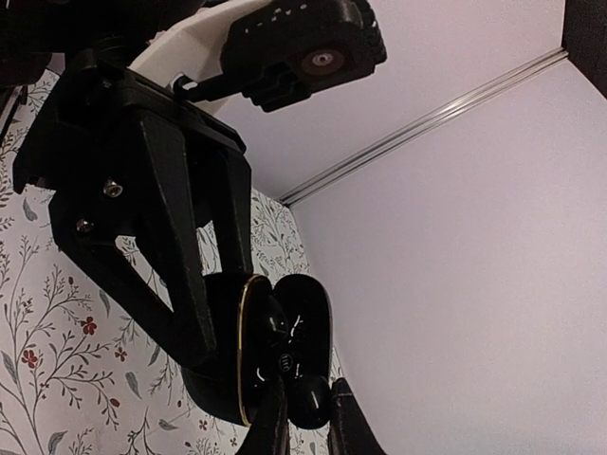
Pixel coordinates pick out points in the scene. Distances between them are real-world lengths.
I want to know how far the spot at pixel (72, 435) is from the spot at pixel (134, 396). 0.085m.
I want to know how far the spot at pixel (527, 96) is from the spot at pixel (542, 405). 0.753m.
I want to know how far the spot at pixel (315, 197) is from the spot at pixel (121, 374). 0.708m.
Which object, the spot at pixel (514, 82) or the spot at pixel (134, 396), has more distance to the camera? The spot at pixel (514, 82).
